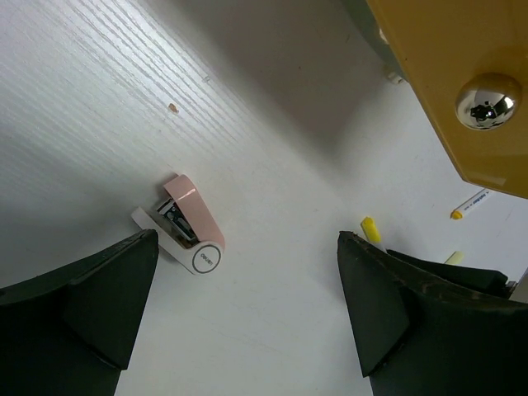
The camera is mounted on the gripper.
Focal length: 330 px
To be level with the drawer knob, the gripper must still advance three centimetres.
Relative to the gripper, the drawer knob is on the right.
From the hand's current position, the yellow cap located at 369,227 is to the right.
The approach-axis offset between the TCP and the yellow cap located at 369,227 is twelve centimetres.
